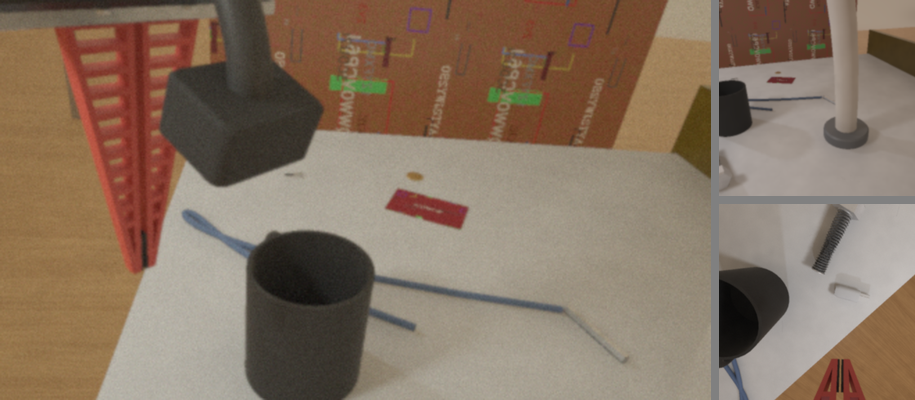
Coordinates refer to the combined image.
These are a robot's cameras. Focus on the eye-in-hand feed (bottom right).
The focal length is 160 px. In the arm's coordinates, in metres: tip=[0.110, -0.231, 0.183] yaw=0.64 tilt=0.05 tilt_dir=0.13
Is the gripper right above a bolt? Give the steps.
Bolt: pixel (845, 211)
Where the gripper would land: (837, 302)
Gap right in the image ≈ 0.009 m
Gap up in the image ≈ 0.112 m
Image right, in the arm's axes = (cos(yaw), sin(yaw)) = (cos(0.64), sin(0.64)) = (0.802, 0.597)
Image up, in the arm's axes = (-sin(yaw), cos(yaw)) = (-0.597, 0.802)
Move = gap right × image right + gap up × image up = 0.009 × (0.802, 0.597) + 0.112 × (-0.597, 0.802) = (-0.060, 0.095) m
Target = tip + move = (0.110, -0.231) + (-0.060, 0.095) = (0.050, -0.136) m
Distance to move = √((-0.060)² + 0.095²) = 0.112 m
Lined up (within 0.02 m)? 0.112 ≥ 0.02, so no
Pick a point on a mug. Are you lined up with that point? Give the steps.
Mug: pixel (725, 311)
Where the gripper would land: (837, 302)
Gap right in the image ≈ -0.148 m
Gap up in the image ≈ -0.006 m
Image right, in the arm's axes = (cos(yaw), sin(yaw)) = (cos(0.64), sin(0.64)) = (0.802, 0.597)
Image up, in the arm's axes = (-sin(yaw), cos(yaw)) = (-0.597, 0.802)
Move = gap right × image right + gap up × image up = -0.148 × (0.802, 0.597) + (-0.006) × (-0.597, 0.802) = (-0.115, -0.093) m
Target = tip + move = (0.110, -0.231) + (-0.115, -0.093) = (-0.005, -0.324) m
Distance to move = √((-0.115)² + (-0.093)²) = 0.148 m
Lined up (within 0.02 m)? 0.148 ≥ 0.02, so no
